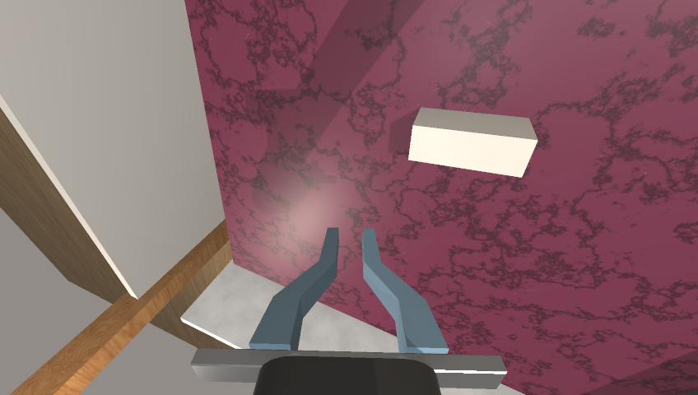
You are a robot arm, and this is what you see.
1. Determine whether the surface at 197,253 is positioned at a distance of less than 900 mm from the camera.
no
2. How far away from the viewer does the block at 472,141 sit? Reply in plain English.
That's 263 mm.
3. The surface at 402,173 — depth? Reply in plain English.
It's 375 mm away.
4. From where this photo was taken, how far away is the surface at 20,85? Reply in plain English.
Its depth is about 326 mm.
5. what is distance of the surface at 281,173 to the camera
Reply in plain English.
455 mm or so.
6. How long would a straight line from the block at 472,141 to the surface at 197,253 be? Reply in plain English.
Straight line: 1550 mm.
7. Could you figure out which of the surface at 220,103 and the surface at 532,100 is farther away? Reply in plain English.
Farther: the surface at 220,103
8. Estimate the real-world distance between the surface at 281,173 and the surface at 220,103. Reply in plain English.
Looks like 138 mm.
